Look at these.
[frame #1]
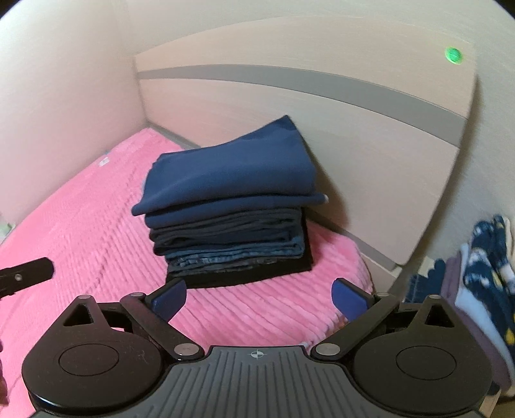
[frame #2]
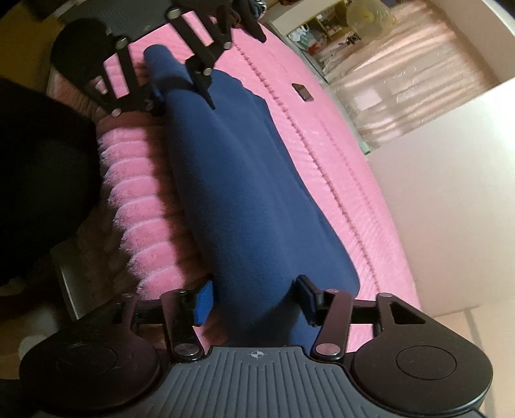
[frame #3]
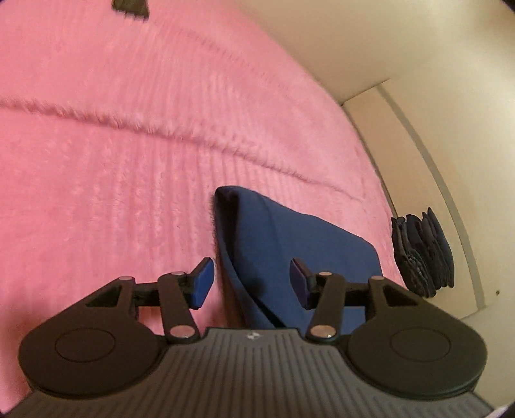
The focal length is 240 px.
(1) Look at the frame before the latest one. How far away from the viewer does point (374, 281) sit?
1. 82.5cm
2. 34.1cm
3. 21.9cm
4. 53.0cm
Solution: 4
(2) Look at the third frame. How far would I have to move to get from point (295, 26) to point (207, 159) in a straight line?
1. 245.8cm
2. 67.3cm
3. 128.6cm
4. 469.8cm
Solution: 3
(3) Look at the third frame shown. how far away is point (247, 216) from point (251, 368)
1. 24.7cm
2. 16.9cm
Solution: 2
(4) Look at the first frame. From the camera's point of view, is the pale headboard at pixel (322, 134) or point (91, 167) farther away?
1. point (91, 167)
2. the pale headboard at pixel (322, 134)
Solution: 1
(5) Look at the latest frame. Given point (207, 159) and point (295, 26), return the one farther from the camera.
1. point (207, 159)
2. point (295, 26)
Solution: 2
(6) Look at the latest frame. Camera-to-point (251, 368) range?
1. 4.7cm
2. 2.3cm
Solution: 1
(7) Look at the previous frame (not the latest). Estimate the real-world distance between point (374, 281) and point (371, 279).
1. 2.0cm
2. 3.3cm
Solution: 2
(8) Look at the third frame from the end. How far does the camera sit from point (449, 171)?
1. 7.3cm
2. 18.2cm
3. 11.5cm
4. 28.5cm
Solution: 4
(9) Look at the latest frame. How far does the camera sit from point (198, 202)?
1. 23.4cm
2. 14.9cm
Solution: 1
